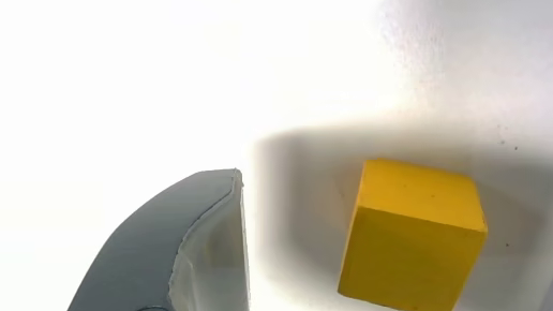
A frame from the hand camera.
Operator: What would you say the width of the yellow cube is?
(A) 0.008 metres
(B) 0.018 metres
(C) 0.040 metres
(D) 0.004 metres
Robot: (C) 0.040 metres
